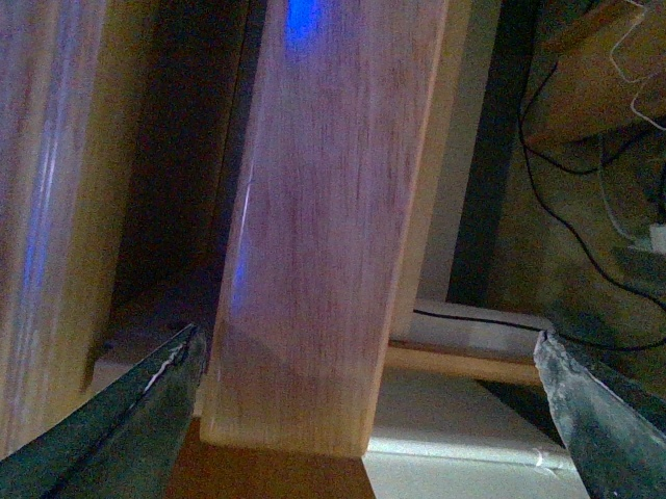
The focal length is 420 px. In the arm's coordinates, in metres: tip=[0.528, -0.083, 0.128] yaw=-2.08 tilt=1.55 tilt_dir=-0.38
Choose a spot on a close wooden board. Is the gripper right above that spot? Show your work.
Close wooden board: at (348, 68)
Going straight down, the gripper lands at: (368, 342)
Offset right in the picture ≈ 0.052 m (measured in the arm's xy plane; from this camera angle, the point appears left of the landing spot)
Offset up in the picture ≈ 0.040 m
Picture right, in the arm's axes = (cos(yaw), sin(yaw)) = (cos(-2.08), sin(-2.08)) = (-0.487, -0.873)
Picture up, in the arm's axes = (-sin(yaw), cos(yaw)) = (0.873, -0.487)
Move = offset right · picture right + offset up · picture up = 0.052 · (-0.487, -0.873) + 0.040 · (0.873, -0.487) = (0.010, -0.065) m
New position = tip + move = (0.528, -0.083) + (0.010, -0.065) = (0.538, -0.148) m
Distance to move = √(0.010² + (-0.065)²) = 0.066 m
Lined up (within 0.02 m)? 0.066 ≥ 0.02, so no
